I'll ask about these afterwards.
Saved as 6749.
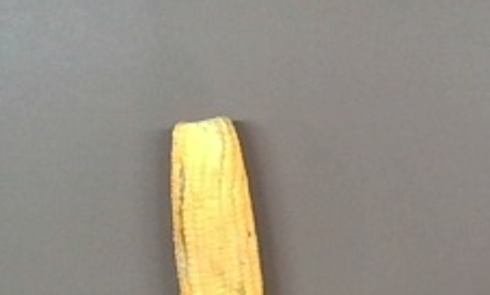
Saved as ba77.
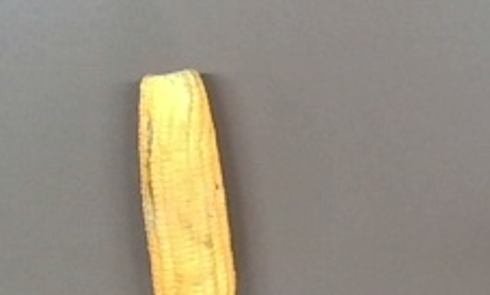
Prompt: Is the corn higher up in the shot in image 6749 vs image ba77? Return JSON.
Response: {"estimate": "no"}

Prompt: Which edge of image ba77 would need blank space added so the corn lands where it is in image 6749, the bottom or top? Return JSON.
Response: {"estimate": "top"}

